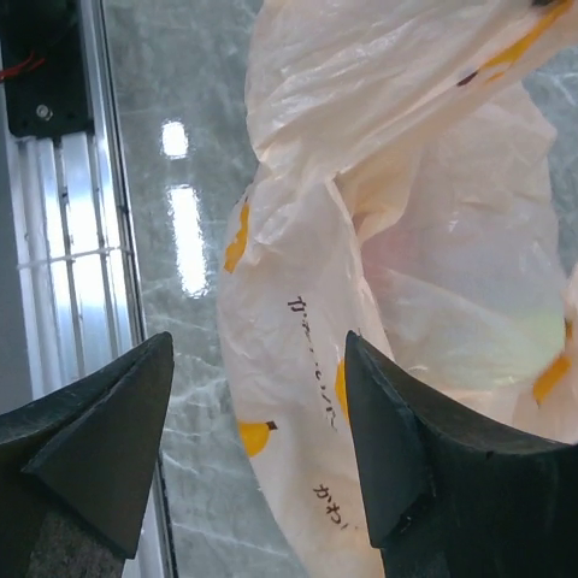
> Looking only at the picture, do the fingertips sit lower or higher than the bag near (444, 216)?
Lower.
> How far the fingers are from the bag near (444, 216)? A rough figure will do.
248 millimeters.
